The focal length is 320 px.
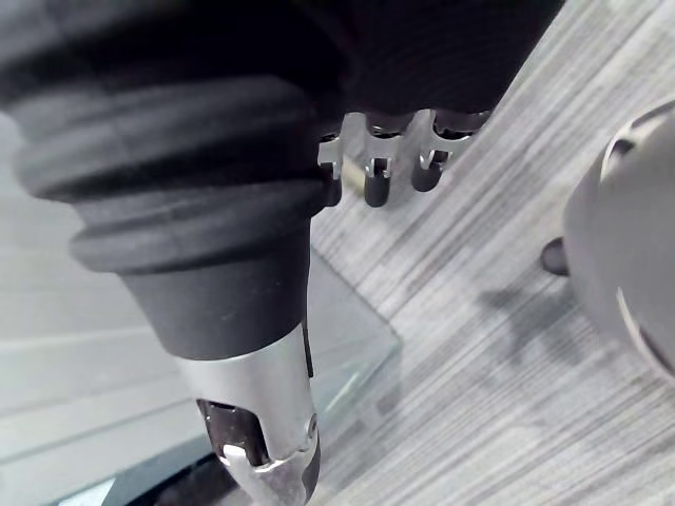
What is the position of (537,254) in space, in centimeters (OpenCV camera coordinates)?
(35.3, -1.7, 53.7)

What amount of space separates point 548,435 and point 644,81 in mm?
573

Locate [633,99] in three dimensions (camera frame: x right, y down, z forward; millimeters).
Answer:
(459, -248, 467)

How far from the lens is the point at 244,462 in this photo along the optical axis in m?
0.064

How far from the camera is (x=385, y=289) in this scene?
2.197 feet

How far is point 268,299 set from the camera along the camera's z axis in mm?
53

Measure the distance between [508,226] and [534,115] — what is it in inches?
7.44

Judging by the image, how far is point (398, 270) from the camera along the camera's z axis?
65.8cm

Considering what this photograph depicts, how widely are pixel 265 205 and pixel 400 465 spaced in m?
0.758

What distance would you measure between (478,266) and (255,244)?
1.993 ft

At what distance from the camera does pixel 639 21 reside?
464mm

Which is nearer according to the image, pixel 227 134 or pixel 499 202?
pixel 227 134

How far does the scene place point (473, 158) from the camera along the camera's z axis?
58.9 cm

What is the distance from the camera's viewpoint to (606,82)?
484 millimetres

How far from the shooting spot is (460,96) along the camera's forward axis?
0.066 meters

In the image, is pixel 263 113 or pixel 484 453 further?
pixel 484 453

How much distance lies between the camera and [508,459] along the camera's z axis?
0.553m

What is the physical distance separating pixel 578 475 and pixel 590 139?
1.766 feet

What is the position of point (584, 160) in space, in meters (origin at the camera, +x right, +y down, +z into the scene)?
(0.405, -0.164, 0.499)

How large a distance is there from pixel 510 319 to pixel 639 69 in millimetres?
429

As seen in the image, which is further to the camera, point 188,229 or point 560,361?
point 560,361
